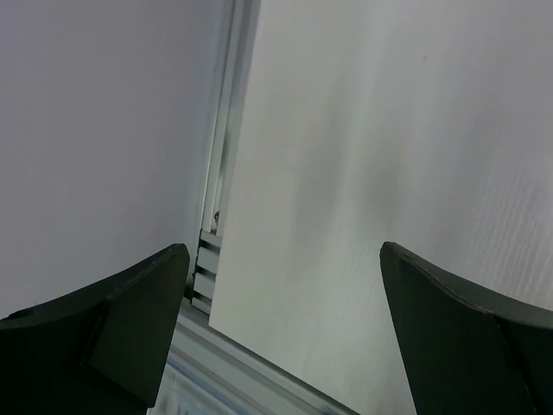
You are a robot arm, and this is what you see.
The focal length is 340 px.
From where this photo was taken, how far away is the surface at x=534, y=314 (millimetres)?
I'd estimate 71 mm.
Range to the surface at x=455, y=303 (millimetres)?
83 mm from the camera.
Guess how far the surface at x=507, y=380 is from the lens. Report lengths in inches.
Roughly 2.5 in from the viewpoint.
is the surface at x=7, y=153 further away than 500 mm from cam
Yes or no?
No.
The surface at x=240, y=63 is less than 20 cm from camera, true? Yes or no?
No.
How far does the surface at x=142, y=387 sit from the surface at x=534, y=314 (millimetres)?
I'd say 106 mm.
